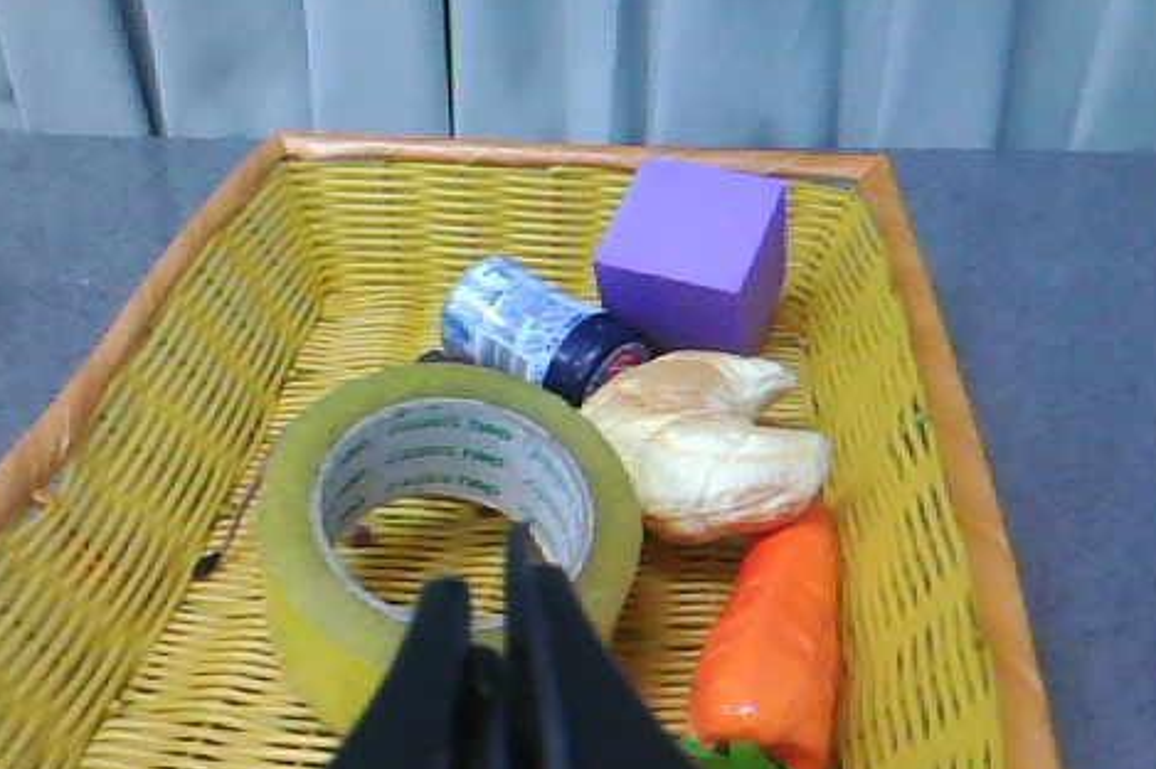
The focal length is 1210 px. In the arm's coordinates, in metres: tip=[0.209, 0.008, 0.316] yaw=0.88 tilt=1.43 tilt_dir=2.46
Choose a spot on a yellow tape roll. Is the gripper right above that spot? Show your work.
Yellow tape roll: pixel (447, 516)
Spot straight below the gripper: below the picture
Gap right in the picture ≈ -0.024 m
Gap up in the picture ≈ 0.275 m
Picture right, in the arm's axes = (cos(yaw), sin(yaw)) = (cos(0.88), sin(0.88)) = (0.637, 0.771)
Picture up, in the arm's axes = (-sin(yaw), cos(yaw)) = (-0.771, 0.637)
Move = gap right * picture right + gap up * picture up = -0.024 * (0.637, 0.771) + 0.275 * (-0.771, 0.637) = (-0.227, 0.157) m
New position = tip + move = (0.209, 0.008) + (-0.227, 0.157) = (-0.018, 0.165) m
Length of the move = sqrt((-0.227)^2 + 0.157^2) = 0.276 m
Lined up (within 0.02 m)? 0.276 >= 0.02, so no
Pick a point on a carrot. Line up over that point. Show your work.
Carrot: pixel (777, 639)
Spot straight below the gripper: below the picture
Gap right in the picture ≈ 0.071 m
Gap up in the picture ≈ 0.164 m
Picture right, in the arm's axes = (cos(yaw), sin(yaw)) = (cos(0.88), sin(0.88)) = (0.637, 0.771)
Picture up, in the arm's axes = (-sin(yaw), cos(yaw)) = (-0.771, 0.637)
Move = gap right * picture right + gap up * picture up = 0.071 * (0.637, 0.771) + 0.164 * (-0.771, 0.637) = (-0.081, 0.159) m
New position = tip + move = (0.209, 0.008) + (-0.081, 0.159) = (0.128, 0.167) m
Length of the move = sqrt((-0.081)^2 + 0.159^2) = 0.178 m
Already lined up (within 0.02 m)? 0.178 >= 0.02, so no
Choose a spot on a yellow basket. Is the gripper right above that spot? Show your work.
Yellow basket: pixel (67, 587)
Spot straight below the gripper: below the picture
Gap right in the picture ≈ -0.137 m
Gap up in the picture ≈ 0.205 m
Picture right, in the arm's axes = (cos(yaw), sin(yaw)) = (cos(0.88), sin(0.88)) = (0.637, 0.771)
Picture up, in the arm's axes = (-sin(yaw), cos(yaw)) = (-0.771, 0.637)
Move = gap right * picture right + gap up * picture up = -0.137 * (0.637, 0.771) + 0.205 * (-0.771, 0.637) = (-0.245, 0.025) m
New position = tip + move = (0.209, 0.008) + (-0.245, 0.025) = (-0.036, 0.033) m
Length of the move = sqrt((-0.245)^2 + 0.025^2) = 0.246 m
Lined up (within 0.02 m)? 0.246 >= 0.02, so no
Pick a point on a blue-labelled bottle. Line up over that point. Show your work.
Blue-labelled bottle: pixel (533, 324)
Spot straight below the gripper: below the picture
Gap right in the picture ≈ 0.012 m
Gap up in the picture ≈ 0.331 m
Picture right, in the arm's axes = (cos(yaw), sin(yaw)) = (cos(0.88), sin(0.88)) = (0.637, 0.771)
Picture up, in the arm's axes = (-sin(yaw), cos(yaw)) = (-0.771, 0.637)
Move = gap right * picture right + gap up * picture up = 0.012 * (0.637, 0.771) + 0.331 * (-0.771, 0.637) = (-0.248, 0.220) m
New position = tip + move = (0.209, 0.008) + (-0.248, 0.220) = (-0.039, 0.228) m
Length of the move = sqrt((-0.248)^2 + 0.220^2) = 0.332 m
Already lined up (within 0.02 m)? 0.332 >= 0.02, so no
